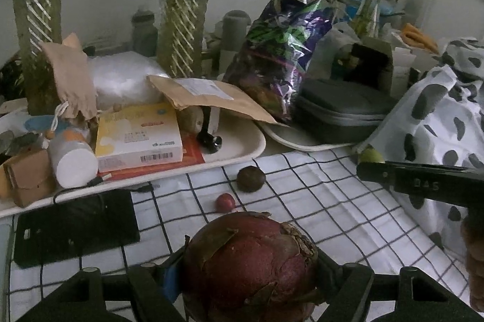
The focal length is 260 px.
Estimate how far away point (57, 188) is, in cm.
24.5
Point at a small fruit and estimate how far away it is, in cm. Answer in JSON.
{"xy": [225, 202], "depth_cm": 28.3}
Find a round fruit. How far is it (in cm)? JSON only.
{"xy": [251, 178], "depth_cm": 31.1}
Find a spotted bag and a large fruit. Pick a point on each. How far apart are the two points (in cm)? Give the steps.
Spotted bag: pixel (466, 114), depth ~ 35.4 cm
Large fruit: pixel (249, 267), depth ~ 10.8 cm
Gap in the image plane ~ 43.9 cm
Depth gap = 35.4 - 10.8 = 24.6 cm
Total distance = sqrt(gap in the image plane**2 + depth gap**2) = sqrt(43.9**2 + 24.6**2) = 50.3 cm
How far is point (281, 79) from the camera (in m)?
0.376
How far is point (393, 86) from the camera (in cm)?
46.9
